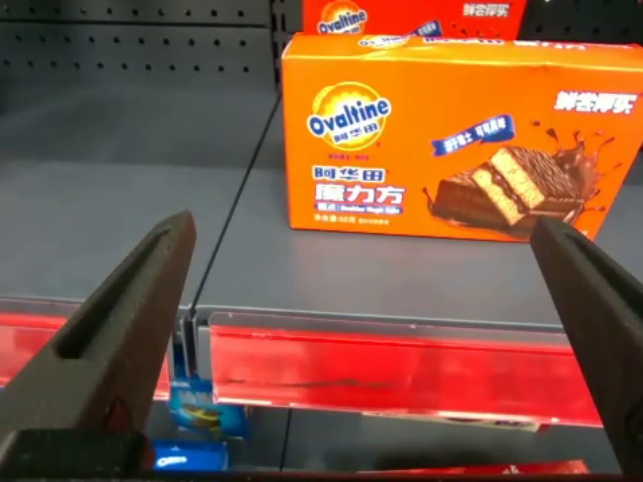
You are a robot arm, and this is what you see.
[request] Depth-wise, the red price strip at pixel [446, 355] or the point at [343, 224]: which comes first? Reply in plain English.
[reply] When the red price strip at pixel [446, 355] and the point at [343, 224] are compared by distance to the camera, the closer is the red price strip at pixel [446, 355].
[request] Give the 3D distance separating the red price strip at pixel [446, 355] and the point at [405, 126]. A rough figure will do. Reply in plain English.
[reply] The distance from the red price strip at pixel [446, 355] to the point at [405, 126] is 12 cm.
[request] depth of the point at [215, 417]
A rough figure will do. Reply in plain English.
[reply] The estimated depth of the point at [215, 417] from the camera is 57 cm.
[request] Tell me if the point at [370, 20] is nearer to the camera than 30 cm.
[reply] no
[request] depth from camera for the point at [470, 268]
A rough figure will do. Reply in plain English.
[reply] The point at [470, 268] has a depth from the camera of 25 cm.
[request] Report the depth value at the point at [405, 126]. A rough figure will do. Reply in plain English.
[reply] Along the camera's viewing axis, the point at [405, 126] is 24 cm out.
